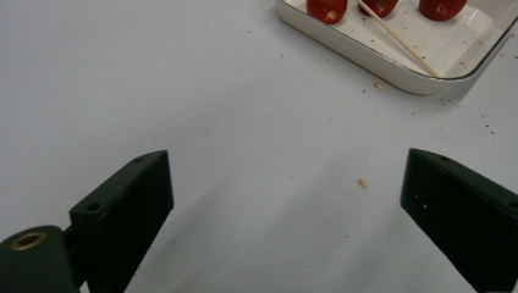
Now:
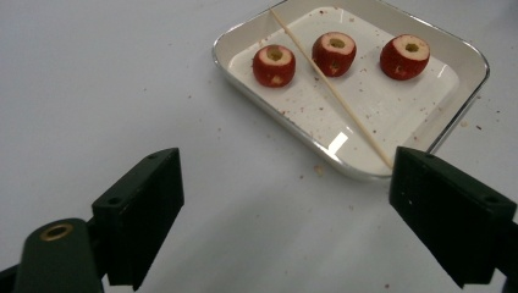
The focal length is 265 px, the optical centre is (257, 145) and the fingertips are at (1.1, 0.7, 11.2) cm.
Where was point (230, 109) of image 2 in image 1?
[288, 41]
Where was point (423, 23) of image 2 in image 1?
out of view
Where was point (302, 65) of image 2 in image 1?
[350, 6]
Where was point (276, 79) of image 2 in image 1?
[331, 15]
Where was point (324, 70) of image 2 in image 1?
[372, 8]
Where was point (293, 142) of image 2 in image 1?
[351, 65]
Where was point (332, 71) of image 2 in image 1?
[379, 10]
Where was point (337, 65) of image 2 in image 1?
[384, 3]
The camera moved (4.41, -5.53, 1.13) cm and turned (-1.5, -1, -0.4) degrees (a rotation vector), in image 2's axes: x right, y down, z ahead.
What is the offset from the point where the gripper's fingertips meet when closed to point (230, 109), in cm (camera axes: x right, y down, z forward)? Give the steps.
In image 1: (288, 41)
Lens distortion: small
Corrected for the turn = (288, 41) rotated by (1.5, 1, 0.4) degrees = (294, 33)
Parallax in y = 33 - 109 = -76 px
Pixels from centre = 33 - 145 = -112 px
Depth = (focal length · move down - pixels from centre · move ahead) / parallax = (265 · (-5.53) - (-112) · 1.13) / (-76) = (-1465.45 - (-126.56)) / (-76) = -1338.89 / (-76) = 17.6 cm
Right of the camera = (x - centre x) · depth / focal length = (230 - 257) · 17.6 / 265 = -1.8 cm
Down from the camera = (y - centre y) · depth / focal length = (109 - 145) · 17.6 / 265 = -2.4 cm
From the fingertips = (right, down, depth) - fingertips = (-1.8, -2.4, 17.6) - (1.1, 0.7, 11.2) = (-2.9, -3.1, 6.4) cm
Between the fingers? no
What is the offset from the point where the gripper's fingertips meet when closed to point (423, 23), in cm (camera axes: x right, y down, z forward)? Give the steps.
In image 1: out of view, so can't triangulate
Depth by eye ≈ 20.2 cm
Right of the camera = (x - centre x) · depth / focal length = (423 - 257) · 20.2 / 265 = 12.7 cm
Down from the camera = (y - centre y) · depth / focal length = (23 - 145) · 20.2 / 265 = -9.3 cm
From the fingertips = (right, down, depth) - fingertips = (12.7, -9.3, 20.2) - (1.1, 0.7, 11.2) = (11.6, -10.0, 9.0) cm
Between the fingers? no
